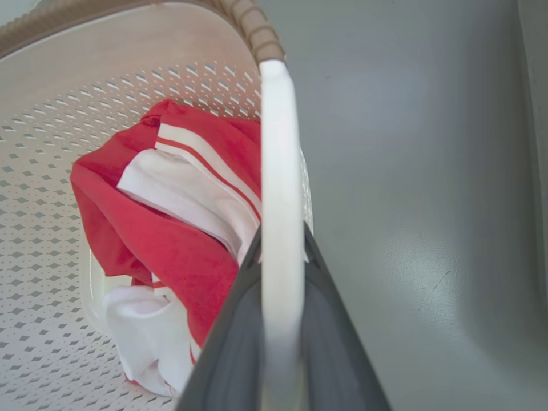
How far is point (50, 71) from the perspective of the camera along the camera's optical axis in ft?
0.59

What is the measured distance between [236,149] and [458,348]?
1.178ft

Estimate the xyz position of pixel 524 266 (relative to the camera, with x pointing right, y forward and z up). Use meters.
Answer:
(0.299, 0.326, -0.073)

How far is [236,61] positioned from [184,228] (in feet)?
0.32

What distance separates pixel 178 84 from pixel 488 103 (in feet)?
1.34

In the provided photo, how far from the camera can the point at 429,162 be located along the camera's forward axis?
1.245ft

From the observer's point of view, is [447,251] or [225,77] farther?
[447,251]

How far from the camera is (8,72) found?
0.576ft

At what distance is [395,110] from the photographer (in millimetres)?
406

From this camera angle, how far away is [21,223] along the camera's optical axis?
239 mm

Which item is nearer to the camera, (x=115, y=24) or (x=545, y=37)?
(x=115, y=24)

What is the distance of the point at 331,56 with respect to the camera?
0.45 meters

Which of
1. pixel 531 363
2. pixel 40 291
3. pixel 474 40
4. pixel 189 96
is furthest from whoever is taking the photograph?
pixel 474 40

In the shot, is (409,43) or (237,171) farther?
(409,43)

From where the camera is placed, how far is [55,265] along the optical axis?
0.837 ft

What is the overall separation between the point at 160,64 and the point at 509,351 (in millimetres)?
456

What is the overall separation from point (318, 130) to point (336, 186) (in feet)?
0.31

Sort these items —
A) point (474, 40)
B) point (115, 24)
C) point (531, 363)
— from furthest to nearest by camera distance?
point (474, 40) > point (531, 363) > point (115, 24)

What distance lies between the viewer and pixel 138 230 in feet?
0.47

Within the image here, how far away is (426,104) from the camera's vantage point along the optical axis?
0.40 meters

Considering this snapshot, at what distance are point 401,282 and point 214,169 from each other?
307mm

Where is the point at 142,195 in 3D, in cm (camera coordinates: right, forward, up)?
(-7.4, 15.6, 0.6)

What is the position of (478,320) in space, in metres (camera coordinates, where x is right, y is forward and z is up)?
(0.245, 0.329, -0.138)
